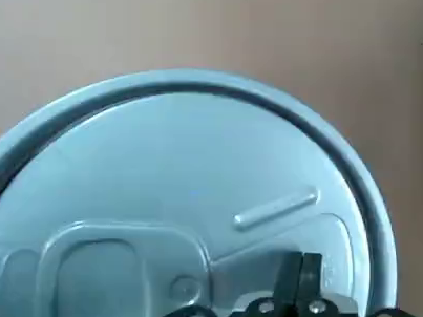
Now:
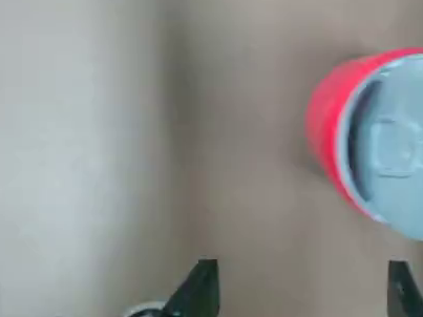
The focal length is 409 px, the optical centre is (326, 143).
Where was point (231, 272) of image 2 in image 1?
out of view
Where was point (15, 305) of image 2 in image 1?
out of view
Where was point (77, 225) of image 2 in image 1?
out of view
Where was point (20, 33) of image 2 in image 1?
out of view
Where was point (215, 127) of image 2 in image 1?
out of view
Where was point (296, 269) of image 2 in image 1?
out of view
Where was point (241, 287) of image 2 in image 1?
out of view
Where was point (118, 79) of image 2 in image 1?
out of view
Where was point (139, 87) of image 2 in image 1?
out of view
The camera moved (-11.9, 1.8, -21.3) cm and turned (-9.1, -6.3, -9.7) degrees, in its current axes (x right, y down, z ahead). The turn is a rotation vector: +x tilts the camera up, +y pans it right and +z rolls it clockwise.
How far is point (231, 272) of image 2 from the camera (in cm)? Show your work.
Same point in image 1: out of view, so can't triangulate
Estimated depth ~ 57.7 cm
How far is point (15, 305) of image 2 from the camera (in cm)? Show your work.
Same point in image 1: out of view, so can't triangulate
Estimated depth ~ 54.1 cm
